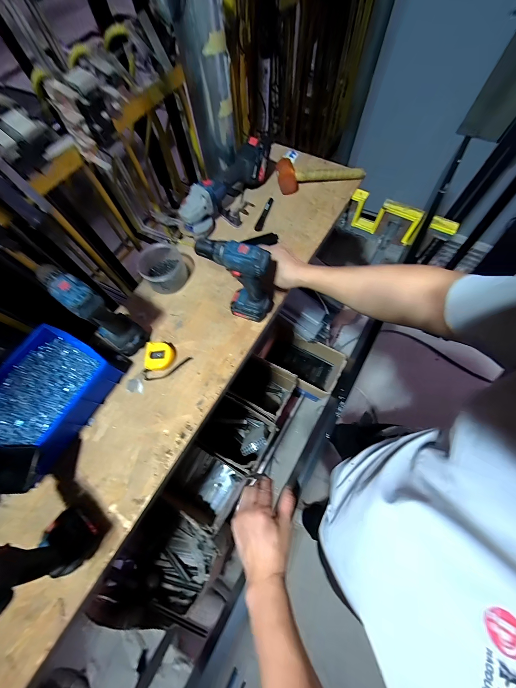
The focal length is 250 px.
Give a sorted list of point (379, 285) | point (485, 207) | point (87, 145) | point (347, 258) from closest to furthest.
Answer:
1. point (379, 285)
2. point (87, 145)
3. point (485, 207)
4. point (347, 258)

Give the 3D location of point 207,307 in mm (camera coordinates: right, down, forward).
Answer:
(-136, -98, 666)

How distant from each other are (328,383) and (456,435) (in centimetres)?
96.7

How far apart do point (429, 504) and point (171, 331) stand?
0.591m

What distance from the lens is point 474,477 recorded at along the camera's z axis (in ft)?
0.748

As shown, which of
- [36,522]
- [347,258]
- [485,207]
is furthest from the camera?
[347,258]

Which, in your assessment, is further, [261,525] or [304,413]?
[304,413]

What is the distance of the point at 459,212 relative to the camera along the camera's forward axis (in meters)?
1.288

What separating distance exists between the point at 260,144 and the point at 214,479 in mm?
1174

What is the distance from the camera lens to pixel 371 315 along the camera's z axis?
459 mm

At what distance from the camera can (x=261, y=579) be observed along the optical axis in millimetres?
344

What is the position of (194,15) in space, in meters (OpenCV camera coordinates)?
(-0.138, -0.716, 0.541)

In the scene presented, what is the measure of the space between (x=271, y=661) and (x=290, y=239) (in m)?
0.821

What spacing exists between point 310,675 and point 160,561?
85.5cm

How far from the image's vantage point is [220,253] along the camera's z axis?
1.566ft

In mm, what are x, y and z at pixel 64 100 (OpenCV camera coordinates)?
(-395, -499, 508)

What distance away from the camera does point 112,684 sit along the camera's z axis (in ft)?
2.769

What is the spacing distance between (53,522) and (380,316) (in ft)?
2.336

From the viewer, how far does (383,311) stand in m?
0.438

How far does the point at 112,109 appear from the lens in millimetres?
598

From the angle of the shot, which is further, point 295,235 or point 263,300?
point 295,235

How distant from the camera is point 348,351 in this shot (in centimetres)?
156.1

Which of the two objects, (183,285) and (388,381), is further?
(388,381)
